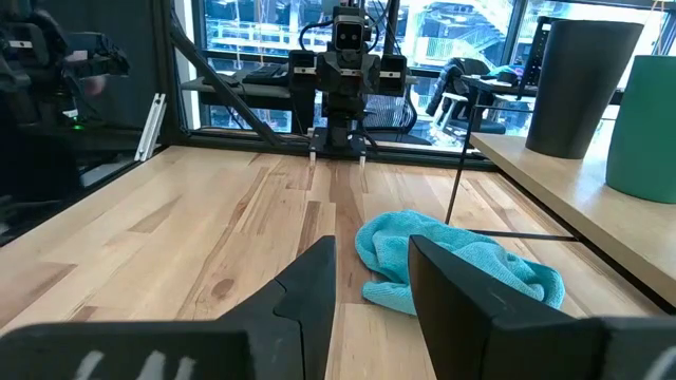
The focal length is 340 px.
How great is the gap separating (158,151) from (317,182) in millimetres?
348

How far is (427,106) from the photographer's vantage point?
11.847ft

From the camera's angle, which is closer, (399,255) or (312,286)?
(312,286)

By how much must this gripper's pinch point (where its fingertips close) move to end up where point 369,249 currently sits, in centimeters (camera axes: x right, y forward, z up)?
(1.9, 28.5, -5.0)

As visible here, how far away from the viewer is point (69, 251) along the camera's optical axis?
37.0 centimetres

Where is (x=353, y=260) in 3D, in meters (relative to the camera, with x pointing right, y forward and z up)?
(0.012, 0.407, -0.084)

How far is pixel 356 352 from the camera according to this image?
0.29 metres

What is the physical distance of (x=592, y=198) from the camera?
0.834 ft

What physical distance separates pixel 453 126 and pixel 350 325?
3.40 meters

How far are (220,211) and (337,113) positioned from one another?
351 mm

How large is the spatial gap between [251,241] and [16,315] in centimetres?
21.8

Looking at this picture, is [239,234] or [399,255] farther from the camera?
[239,234]

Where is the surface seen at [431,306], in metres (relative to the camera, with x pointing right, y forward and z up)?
(0.022, 0.084, -0.029)

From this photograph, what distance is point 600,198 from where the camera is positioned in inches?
10.06

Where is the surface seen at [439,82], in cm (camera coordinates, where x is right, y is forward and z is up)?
(99.0, 347.5, 110.0)

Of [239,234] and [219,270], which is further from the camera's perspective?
[239,234]

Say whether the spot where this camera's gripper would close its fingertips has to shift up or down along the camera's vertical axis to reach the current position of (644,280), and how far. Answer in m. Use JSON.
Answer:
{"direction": "down", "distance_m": 0.029}

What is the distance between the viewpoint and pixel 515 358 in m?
0.05

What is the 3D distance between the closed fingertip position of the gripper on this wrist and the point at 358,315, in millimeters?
240

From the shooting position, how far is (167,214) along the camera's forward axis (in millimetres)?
462

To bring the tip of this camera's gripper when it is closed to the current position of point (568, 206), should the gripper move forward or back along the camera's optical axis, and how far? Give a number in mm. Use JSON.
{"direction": "forward", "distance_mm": 133}

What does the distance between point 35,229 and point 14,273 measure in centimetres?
9.0

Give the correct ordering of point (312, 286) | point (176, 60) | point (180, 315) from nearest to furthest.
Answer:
point (312, 286) → point (180, 315) → point (176, 60)

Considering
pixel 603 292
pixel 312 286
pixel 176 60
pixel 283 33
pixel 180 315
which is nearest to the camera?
pixel 312 286

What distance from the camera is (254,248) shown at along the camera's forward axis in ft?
1.34

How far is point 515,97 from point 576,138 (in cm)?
237.9

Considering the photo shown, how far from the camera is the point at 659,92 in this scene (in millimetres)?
234
